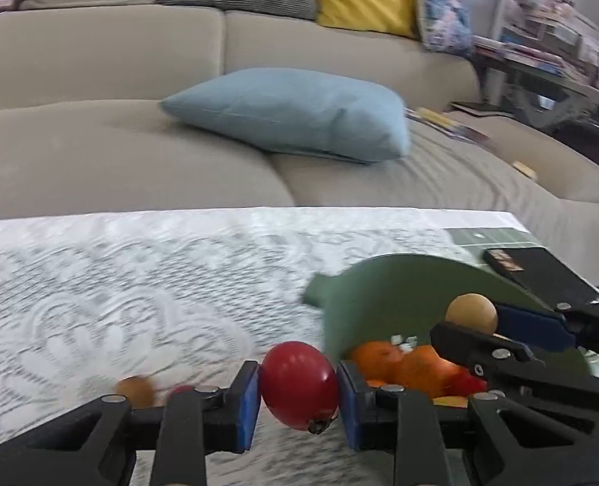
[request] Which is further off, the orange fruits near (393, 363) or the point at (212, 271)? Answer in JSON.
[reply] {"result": "point at (212, 271)"}
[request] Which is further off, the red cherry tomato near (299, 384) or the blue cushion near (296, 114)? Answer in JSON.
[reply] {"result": "blue cushion"}
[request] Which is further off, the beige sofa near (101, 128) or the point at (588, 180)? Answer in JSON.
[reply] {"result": "point at (588, 180)"}
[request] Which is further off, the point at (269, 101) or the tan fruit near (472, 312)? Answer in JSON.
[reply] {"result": "point at (269, 101)"}
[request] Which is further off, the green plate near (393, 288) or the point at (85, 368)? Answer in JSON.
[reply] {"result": "green plate near (393, 288)"}
